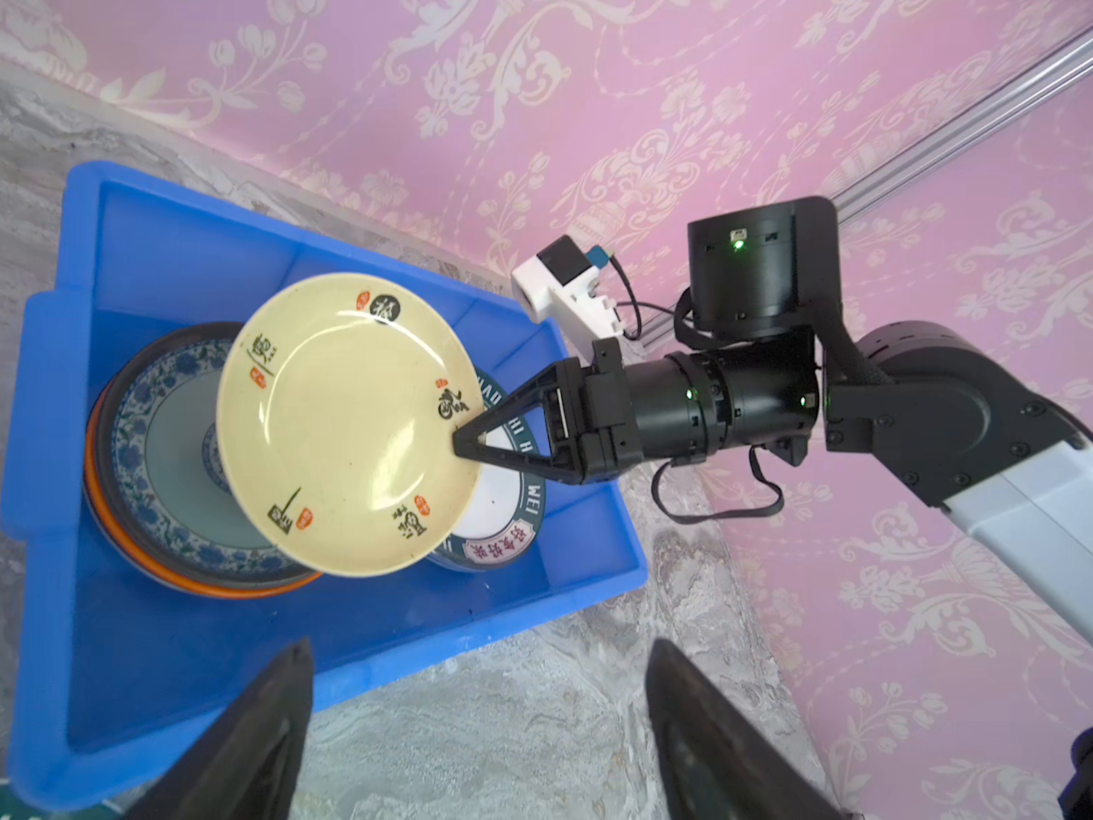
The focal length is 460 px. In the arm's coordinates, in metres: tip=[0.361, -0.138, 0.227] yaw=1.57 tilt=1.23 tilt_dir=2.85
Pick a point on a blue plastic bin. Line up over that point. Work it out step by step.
Blue plastic bin: pixel (141, 656)
Where the gripper would land: (194, 737)
Error right in the image: about -0.035 m
Error up in the image: about 0.029 m
Image right, in the arm's axes = (cos(yaw), sin(yaw)) = (cos(1.57), sin(1.57)) = (0.001, 1.000)
Image up, in the arm's axes = (-sin(yaw), cos(yaw)) = (-1.000, 0.001)
Move = error right * image right + error up * image up = -0.035 * (0.001, 1.000) + 0.029 * (-1.000, 0.001) = (-0.029, -0.035) m
Goal = tip + move = (0.361, -0.138) + (-0.029, -0.035) = (0.332, -0.173) m
Length of the move = sqrt((-0.029)^2 + (-0.035)^2) = 0.045 m
Lined up before the move (within 0.02 m)? 0.045 >= 0.02, so no
